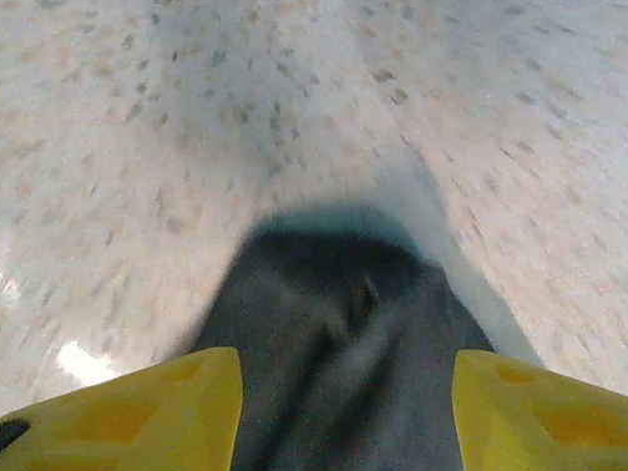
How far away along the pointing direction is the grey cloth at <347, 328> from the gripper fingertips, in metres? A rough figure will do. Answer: 0.03 metres
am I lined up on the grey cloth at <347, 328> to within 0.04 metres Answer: Yes
